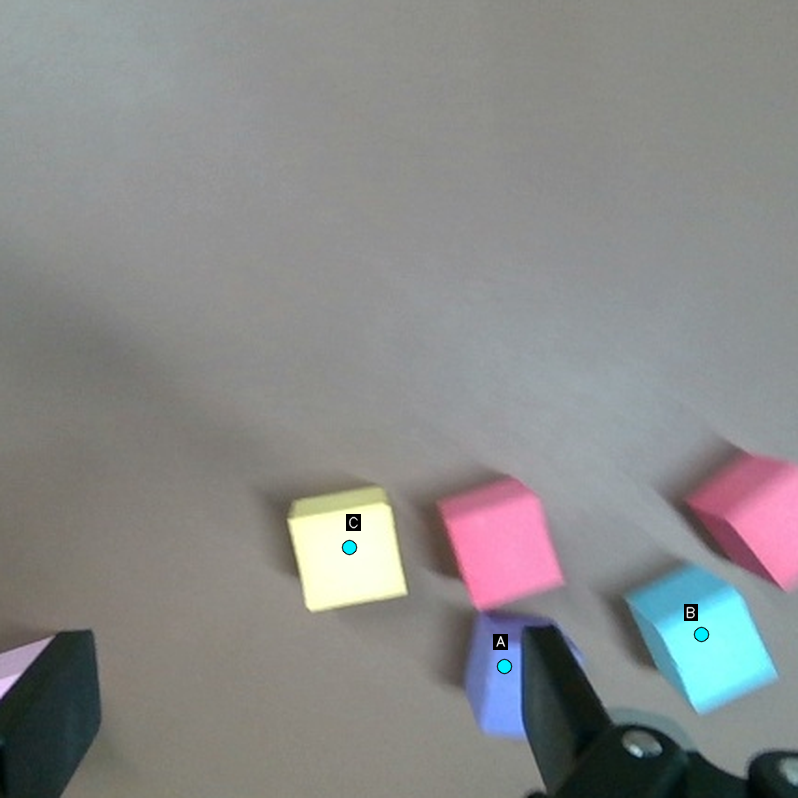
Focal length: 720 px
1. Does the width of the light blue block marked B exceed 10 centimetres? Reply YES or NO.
NO
